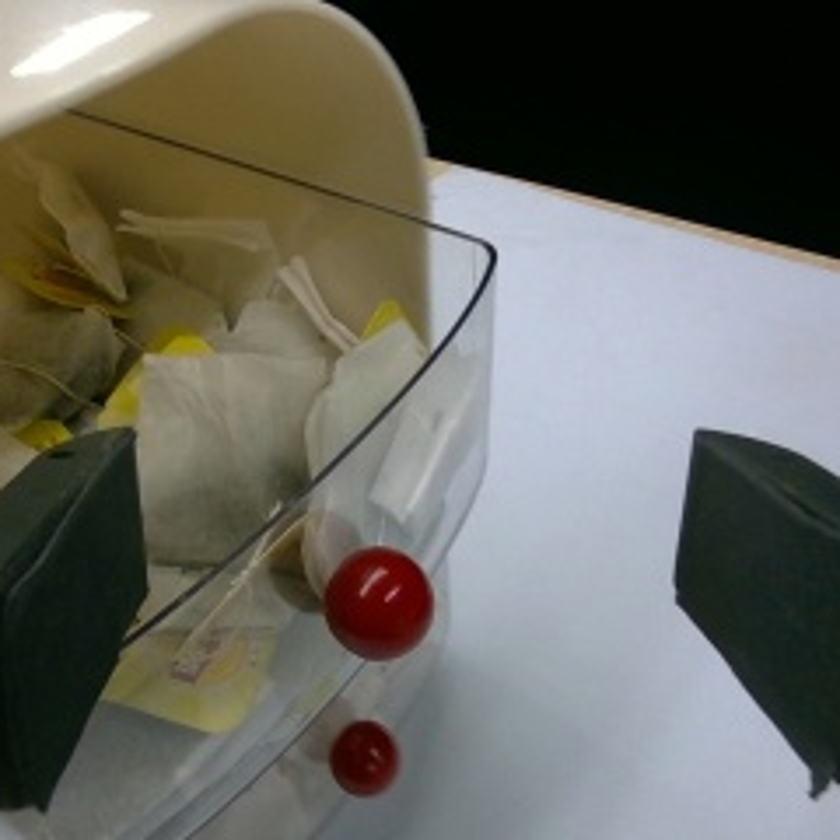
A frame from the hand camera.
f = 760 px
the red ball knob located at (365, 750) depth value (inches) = 7.1
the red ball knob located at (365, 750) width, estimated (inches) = 0.6
